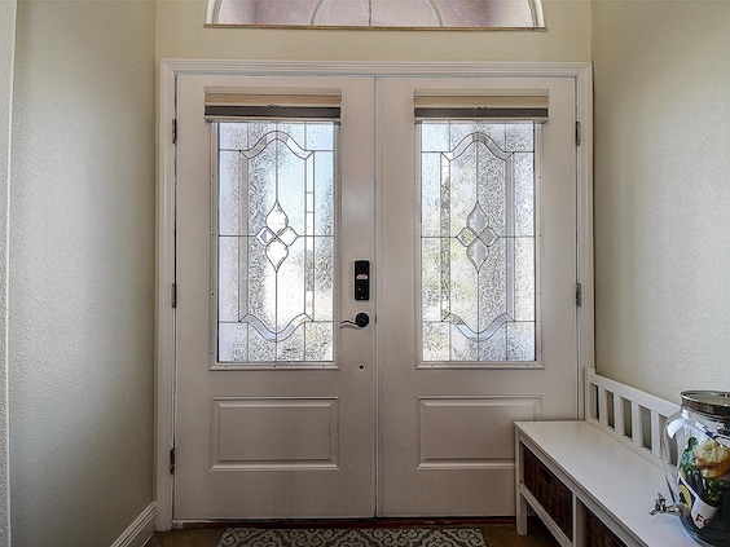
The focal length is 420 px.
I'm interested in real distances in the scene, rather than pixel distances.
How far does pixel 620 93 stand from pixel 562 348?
114cm

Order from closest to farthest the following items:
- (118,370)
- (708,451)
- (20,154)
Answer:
(708,451)
(20,154)
(118,370)

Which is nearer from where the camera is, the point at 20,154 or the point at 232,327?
the point at 20,154

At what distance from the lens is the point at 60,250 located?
4.50 feet

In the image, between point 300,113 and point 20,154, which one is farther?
point 300,113

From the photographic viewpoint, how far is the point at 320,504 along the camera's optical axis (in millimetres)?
1926

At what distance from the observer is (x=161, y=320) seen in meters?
1.91

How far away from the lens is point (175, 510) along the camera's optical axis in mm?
1922

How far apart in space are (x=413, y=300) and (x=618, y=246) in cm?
91

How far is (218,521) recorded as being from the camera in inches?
75.9

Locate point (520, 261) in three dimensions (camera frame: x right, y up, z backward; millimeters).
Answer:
(734, 54, -1949)

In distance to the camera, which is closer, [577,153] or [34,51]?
[34,51]

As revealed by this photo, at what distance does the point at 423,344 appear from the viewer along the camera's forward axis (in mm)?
1956

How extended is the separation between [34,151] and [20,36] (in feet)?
1.08

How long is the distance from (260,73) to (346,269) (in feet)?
3.28

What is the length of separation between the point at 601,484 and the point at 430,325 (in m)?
0.89

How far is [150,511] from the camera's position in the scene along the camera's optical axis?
6.11 feet

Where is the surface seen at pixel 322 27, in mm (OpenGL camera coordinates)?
(-197, 1152, -1954)

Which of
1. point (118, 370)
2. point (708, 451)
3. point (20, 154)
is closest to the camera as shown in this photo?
point (708, 451)

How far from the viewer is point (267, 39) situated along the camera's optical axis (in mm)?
1948

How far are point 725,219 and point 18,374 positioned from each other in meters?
2.14

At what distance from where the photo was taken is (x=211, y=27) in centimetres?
195

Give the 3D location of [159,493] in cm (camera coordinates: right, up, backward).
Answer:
(-94, -101, -191)
